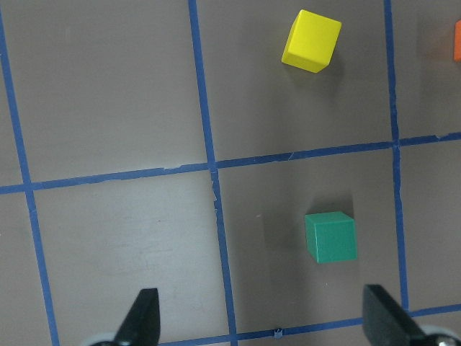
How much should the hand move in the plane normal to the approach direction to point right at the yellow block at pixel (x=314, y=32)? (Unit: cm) 7.7 centimetres right, 19.0 centimetres up
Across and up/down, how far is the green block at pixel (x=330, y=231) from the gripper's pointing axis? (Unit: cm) 10.1 centimetres right, 3.6 centimetres down
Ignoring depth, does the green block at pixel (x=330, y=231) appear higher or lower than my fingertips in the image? higher
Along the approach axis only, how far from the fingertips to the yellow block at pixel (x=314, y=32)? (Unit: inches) 9.3 inches
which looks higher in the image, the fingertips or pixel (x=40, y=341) the fingertips
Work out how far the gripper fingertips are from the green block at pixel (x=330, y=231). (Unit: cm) 25.7 centimetres
